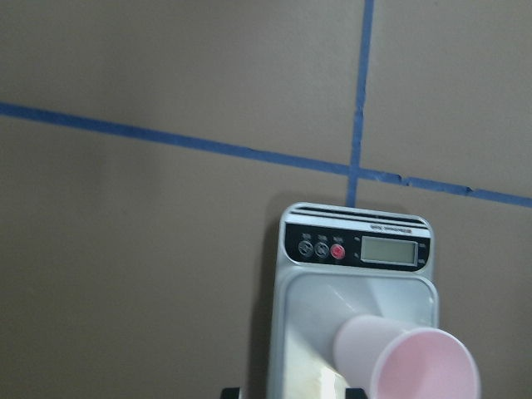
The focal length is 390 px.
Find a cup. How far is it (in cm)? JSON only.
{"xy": [376, 355], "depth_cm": 25.4}
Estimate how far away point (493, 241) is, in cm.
40.2
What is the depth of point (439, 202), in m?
0.390
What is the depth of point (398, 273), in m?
0.346
